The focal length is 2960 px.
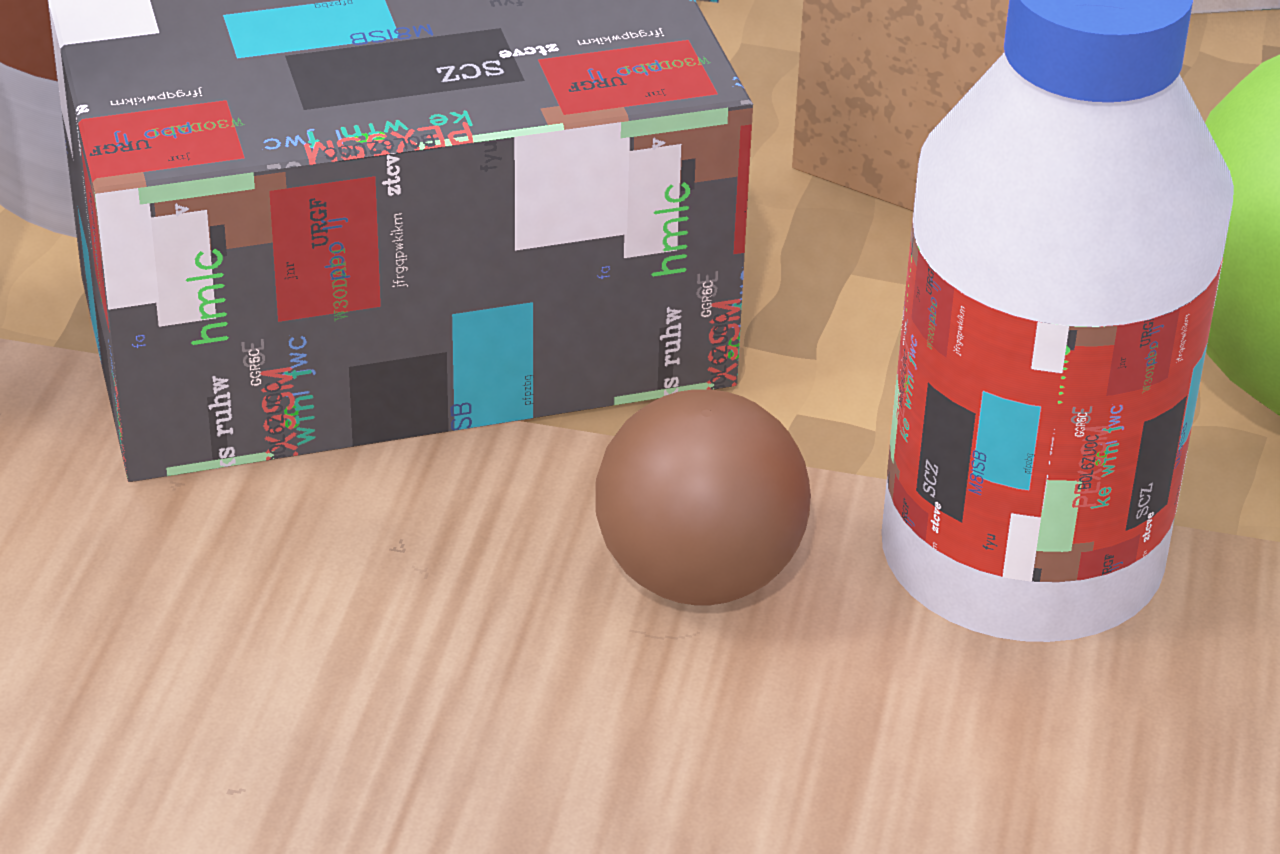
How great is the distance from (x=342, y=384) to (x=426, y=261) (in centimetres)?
3.2

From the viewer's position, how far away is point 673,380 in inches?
23.51

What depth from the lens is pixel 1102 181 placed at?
0.491 meters

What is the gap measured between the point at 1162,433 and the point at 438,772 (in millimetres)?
141

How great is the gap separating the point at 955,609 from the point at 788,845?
0.214 ft

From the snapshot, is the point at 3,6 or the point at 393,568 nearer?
the point at 393,568

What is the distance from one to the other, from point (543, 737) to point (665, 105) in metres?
0.122

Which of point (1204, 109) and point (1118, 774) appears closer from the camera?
point (1118, 774)

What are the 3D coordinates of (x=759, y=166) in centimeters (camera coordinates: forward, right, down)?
(66.8, 2.7, -5.9)

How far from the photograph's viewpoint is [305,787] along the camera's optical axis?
1.689ft

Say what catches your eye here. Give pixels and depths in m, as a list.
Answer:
- ball (702, 497): 0.526 m
- box (397, 215): 0.553 m

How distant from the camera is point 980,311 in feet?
1.661

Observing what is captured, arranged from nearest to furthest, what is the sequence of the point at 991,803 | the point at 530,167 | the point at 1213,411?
the point at 991,803 → the point at 530,167 → the point at 1213,411

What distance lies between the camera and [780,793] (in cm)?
51.6

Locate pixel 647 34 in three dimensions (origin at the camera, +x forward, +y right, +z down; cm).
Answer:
(57.6, 0.1, -7.6)

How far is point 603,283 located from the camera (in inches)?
22.70

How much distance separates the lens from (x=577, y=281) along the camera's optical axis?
574 mm

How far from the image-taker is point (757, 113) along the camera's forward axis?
2.245ft
